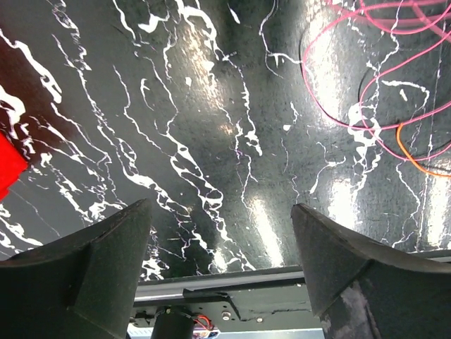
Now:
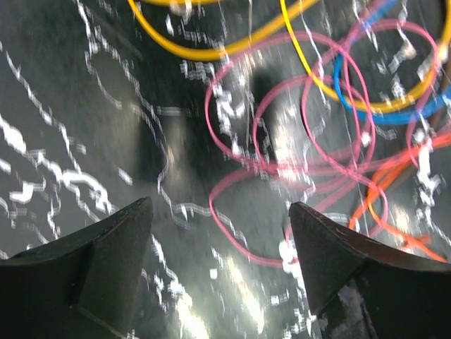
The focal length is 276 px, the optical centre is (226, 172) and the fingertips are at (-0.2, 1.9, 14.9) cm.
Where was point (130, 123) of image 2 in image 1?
out of view
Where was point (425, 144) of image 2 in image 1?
out of view
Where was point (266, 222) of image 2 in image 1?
[347, 76]
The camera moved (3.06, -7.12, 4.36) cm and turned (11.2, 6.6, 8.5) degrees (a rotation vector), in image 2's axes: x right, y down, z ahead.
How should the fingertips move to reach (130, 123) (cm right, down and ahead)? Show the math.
Same point in image 1: out of view, so can't triangulate
Depth by eye: about 14.9 cm
Right of the camera = (x - centre x) * depth / focal length = (130 - 226) * 14.9 / 276 = -5.2 cm
Down from the camera = (y - centre y) * depth / focal length = (123 - 172) * 14.9 / 276 = -2.6 cm
Offset = (right, down, depth) - fingertips = (-5.2, -2.6, 14.9) - (-0.2, 1.9, 14.9) = (-5.0, -4.5, 0.0) cm
Would closing now pinch that exact spot? no
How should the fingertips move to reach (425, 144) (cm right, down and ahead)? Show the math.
Same point in image 1: out of view, so can't triangulate
Depth by eye: about 16.5 cm
Right of the camera: about 12.1 cm
Down from the camera: about -1.7 cm
Offset = (right, down, depth) - fingertips = (12.1, -1.7, 16.5) - (-0.2, 1.9, 14.9) = (12.3, -3.6, 1.6) cm
Would closing now pinch that exact spot? no
